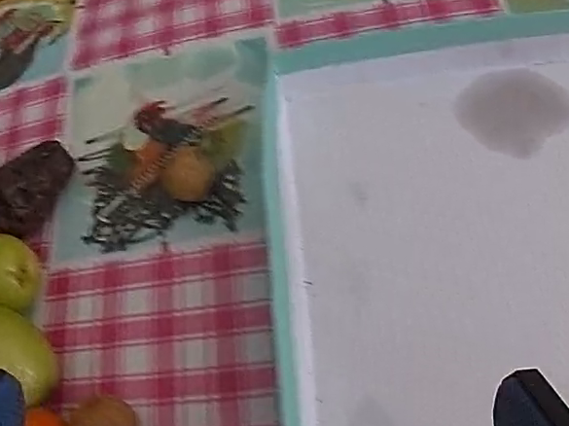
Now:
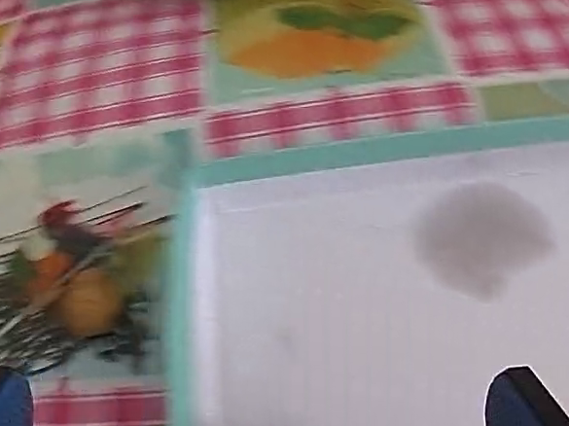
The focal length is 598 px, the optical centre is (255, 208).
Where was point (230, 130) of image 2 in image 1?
[298, 36]
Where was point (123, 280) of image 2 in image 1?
[213, 160]
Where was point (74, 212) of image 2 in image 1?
[166, 109]
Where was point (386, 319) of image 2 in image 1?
[441, 174]
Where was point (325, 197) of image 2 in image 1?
[383, 83]
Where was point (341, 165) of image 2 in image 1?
[396, 53]
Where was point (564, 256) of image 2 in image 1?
out of view
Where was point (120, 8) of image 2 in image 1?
out of view
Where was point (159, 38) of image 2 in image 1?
out of view
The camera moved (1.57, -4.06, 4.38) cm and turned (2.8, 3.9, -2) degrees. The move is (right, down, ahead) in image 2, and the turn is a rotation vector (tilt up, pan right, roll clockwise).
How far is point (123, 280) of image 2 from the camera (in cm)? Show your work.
Same point in image 1: (213, 160)
Lens distortion: small
With the camera's turn undone = (213, 160) rotated by (-2.8, -3.9, 2) degrees = (173, 187)
Shift in y = 187 - 280 = -93 px
Pixels from centre = 187 - 208 = -21 px
Depth = (focal length · move down - pixels from centre · move ahead) / shift = (598 · (-4.06) - (-21) · 4.38) / (-93) = (-2427.88 - (-91.98)) / (-93) = -2335.9 / (-93) = 25.1 cm
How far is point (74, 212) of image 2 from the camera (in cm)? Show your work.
Same point in image 1: (166, 109)
Lens distortion: too large to triangulate
Estimated depth ≈ 26.5 cm
